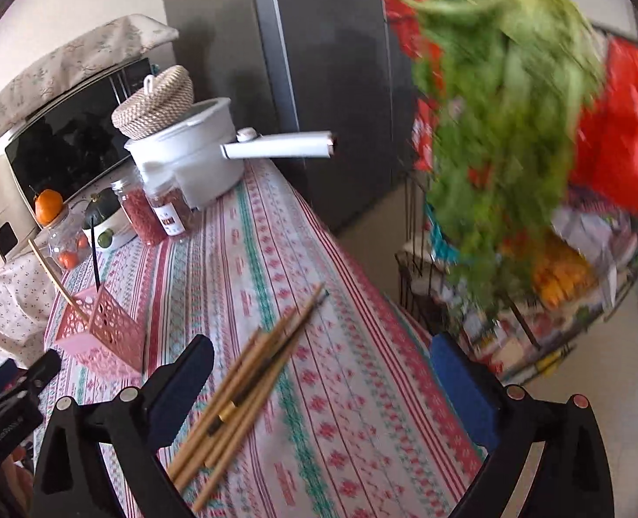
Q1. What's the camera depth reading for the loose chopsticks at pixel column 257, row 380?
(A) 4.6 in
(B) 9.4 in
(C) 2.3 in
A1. B

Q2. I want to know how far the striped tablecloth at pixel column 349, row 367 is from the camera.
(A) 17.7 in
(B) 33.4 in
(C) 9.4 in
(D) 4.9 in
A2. C

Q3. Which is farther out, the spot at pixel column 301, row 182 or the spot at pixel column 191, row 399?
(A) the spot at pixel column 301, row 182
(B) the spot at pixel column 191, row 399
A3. A

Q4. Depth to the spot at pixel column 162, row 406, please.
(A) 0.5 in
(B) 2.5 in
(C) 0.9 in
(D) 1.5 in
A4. B

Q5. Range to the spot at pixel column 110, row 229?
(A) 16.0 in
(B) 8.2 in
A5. A

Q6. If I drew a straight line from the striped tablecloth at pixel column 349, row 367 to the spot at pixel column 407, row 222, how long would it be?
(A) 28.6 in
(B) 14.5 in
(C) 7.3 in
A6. A

